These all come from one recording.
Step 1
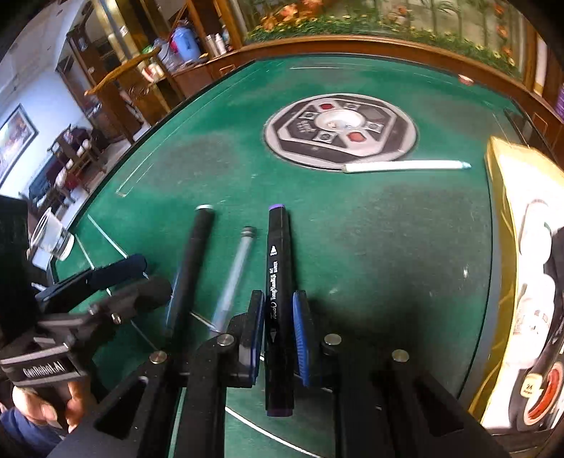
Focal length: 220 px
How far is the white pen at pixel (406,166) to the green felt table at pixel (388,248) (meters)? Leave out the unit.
0.096

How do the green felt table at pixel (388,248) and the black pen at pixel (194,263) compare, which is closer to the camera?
green felt table

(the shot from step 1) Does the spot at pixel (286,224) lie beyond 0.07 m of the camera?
yes

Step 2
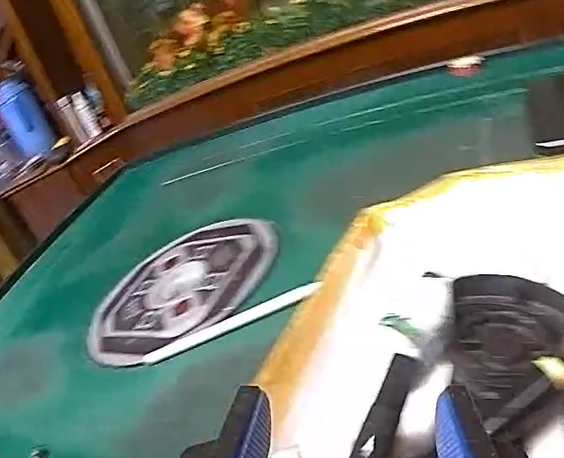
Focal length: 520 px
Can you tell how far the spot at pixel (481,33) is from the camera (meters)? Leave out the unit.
1.188

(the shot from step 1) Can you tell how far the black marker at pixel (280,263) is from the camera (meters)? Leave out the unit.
0.136

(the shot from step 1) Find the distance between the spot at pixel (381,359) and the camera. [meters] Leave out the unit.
0.064

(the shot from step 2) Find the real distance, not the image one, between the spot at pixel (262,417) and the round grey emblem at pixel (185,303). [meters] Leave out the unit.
0.322

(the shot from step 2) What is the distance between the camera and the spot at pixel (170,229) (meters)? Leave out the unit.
0.584

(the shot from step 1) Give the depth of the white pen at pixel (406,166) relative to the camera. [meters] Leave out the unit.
0.185

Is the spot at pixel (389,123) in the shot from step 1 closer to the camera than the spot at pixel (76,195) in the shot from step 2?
yes

